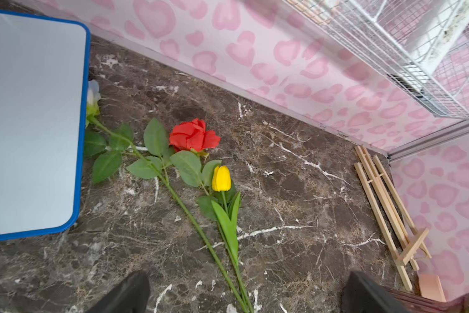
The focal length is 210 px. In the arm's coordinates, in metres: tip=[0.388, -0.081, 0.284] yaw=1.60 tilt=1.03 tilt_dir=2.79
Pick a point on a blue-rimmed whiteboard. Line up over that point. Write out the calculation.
Blue-rimmed whiteboard: at (21, 56)
Going straight down, the gripper lands at: (147, 275)
Gap right in the picture ≈ -0.218 m
Gap up in the picture ≈ 0.254 m
Picture right, in the arm's axes = (cos(yaw), sin(yaw)) = (cos(1.60), sin(1.60)) = (-0.029, 1.000)
Picture up, in the arm's axes = (-sin(yaw), cos(yaw)) = (-1.000, -0.029)
Move = gap right · picture right + gap up · picture up = -0.218 · (-0.029, 1.000) + 0.254 · (-1.000, -0.029) = (-0.248, -0.225) m
New position = tip + move = (0.388, -0.081) + (-0.248, -0.225) = (0.140, -0.306) m
Distance to move = √((-0.248)² + (-0.225)²) = 0.335 m
Already lined up (within 0.02 m)? 0.335 ≥ 0.02, so no
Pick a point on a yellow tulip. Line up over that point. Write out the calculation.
Yellow tulip: at (221, 178)
Going straight down, the gripper lands at: (147, 275)
Gap right in the picture ≈ 0.088 m
Gap up in the picture ≈ 0.147 m
Picture right, in the arm's axes = (cos(yaw), sin(yaw)) = (cos(1.60), sin(1.60)) = (-0.029, 1.000)
Picture up, in the arm's axes = (-sin(yaw), cos(yaw)) = (-1.000, -0.029)
Move = gap right · picture right + gap up · picture up = 0.088 · (-0.029, 1.000) + 0.147 · (-1.000, -0.029) = (-0.150, 0.084) m
New position = tip + move = (0.388, -0.081) + (-0.150, 0.084) = (0.238, 0.003) m
Distance to move = √((-0.150)² + 0.084²) = 0.172 m
Already lined up (within 0.02 m)? 0.172 ≥ 0.02, so no
